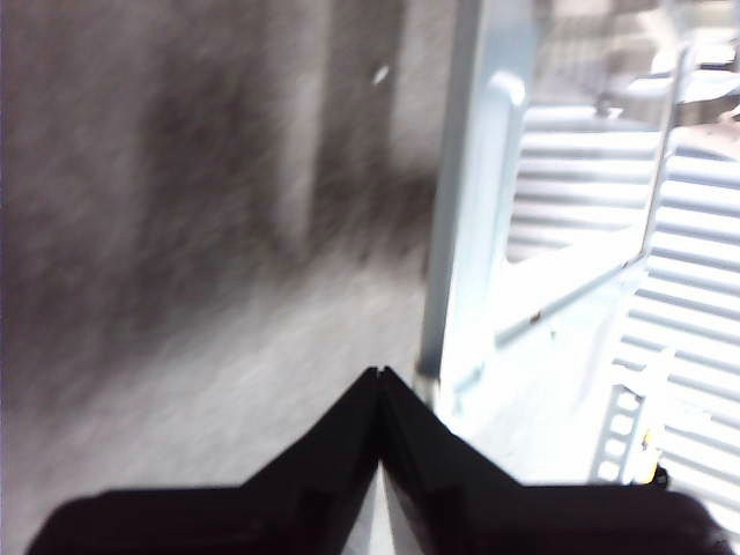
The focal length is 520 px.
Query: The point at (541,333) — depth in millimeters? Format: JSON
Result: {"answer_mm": 203}
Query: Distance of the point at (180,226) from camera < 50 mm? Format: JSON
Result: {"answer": false}
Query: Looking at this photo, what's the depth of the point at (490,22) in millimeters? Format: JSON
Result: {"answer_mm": 124}
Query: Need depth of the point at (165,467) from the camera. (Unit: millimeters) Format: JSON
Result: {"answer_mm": 129}
